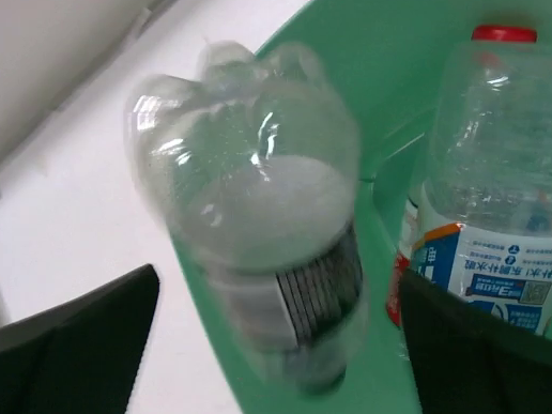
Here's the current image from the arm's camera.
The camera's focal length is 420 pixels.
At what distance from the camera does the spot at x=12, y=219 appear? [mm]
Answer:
Approximately 779 millimeters.
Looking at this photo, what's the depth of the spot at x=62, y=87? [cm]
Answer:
Close to 66.0 centimeters.
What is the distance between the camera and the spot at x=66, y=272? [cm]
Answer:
About 70.6 centimeters from the camera.
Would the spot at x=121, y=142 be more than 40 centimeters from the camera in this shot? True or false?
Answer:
True
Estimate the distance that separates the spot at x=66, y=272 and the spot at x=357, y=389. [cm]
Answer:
roughly 60.1 centimeters
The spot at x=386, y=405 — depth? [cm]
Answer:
It's about 25.2 centimeters away.
